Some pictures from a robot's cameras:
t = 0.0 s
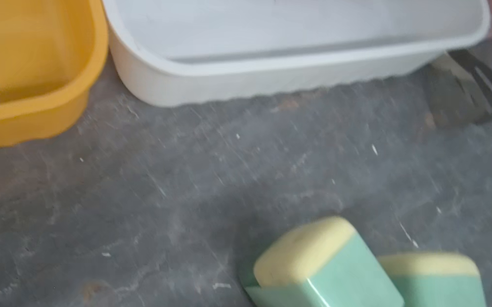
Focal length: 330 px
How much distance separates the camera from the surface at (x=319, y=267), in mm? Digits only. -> 198
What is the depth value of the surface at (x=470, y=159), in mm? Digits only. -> 423
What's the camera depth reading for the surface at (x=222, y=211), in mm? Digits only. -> 270
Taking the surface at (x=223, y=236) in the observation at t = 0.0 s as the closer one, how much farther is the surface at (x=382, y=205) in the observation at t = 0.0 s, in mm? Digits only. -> 85
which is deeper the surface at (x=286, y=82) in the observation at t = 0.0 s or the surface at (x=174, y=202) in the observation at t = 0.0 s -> surface at (x=286, y=82) in the observation at t = 0.0 s
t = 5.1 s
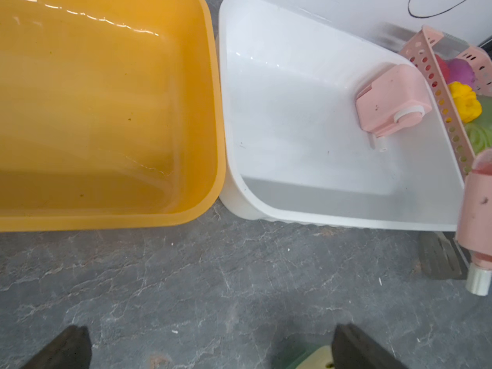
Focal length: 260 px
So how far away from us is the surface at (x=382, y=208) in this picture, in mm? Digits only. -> 414
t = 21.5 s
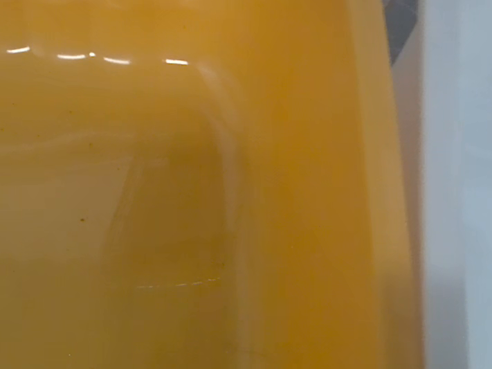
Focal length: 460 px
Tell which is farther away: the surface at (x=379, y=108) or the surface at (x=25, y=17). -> surface at (x=25, y=17)
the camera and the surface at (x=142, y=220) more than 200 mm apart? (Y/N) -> N
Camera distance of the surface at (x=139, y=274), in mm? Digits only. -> 147
